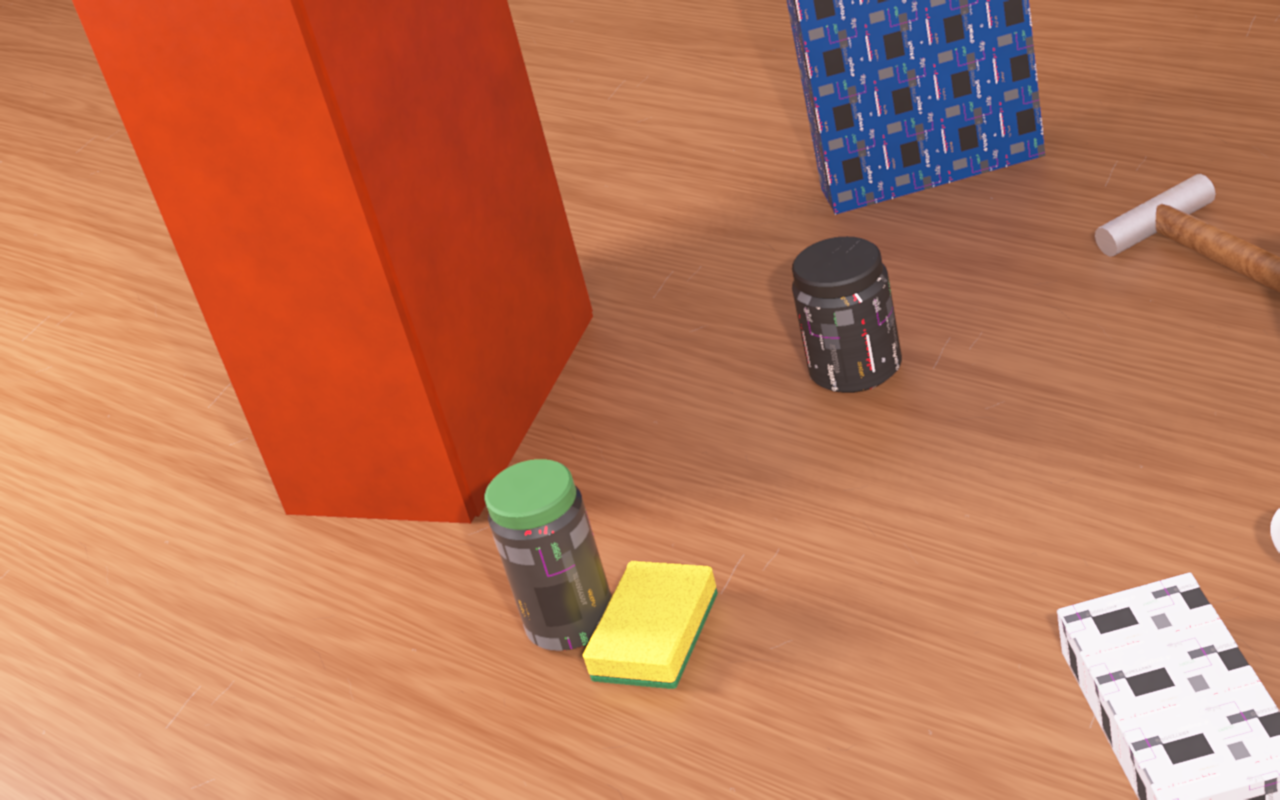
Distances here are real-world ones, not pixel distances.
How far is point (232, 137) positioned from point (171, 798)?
46.3 cm

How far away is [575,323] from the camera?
5.539 feet

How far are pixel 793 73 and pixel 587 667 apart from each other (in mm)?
893

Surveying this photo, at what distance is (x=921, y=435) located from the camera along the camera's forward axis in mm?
1484

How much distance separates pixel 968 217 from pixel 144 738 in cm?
83.8

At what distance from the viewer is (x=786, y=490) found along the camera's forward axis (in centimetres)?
146.5

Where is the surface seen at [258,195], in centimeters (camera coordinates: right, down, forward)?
(-27.3, -14.6, 137.4)

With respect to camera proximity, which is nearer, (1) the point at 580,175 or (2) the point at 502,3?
(2) the point at 502,3

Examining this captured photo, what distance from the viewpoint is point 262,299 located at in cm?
143.7

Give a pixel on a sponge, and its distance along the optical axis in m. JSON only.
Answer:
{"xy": [651, 625], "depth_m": 1.335}

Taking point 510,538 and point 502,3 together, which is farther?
point 502,3

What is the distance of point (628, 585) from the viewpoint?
4.510ft

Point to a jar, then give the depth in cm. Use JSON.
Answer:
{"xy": [548, 553], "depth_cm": 131.3}

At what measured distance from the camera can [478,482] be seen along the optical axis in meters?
1.519

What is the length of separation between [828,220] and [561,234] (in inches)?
10.53

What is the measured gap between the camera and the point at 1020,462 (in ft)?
4.699

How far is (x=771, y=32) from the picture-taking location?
2.116 meters

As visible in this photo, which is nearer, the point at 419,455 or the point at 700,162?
the point at 419,455

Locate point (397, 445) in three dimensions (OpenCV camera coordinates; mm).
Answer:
(-188, 35, 1488)
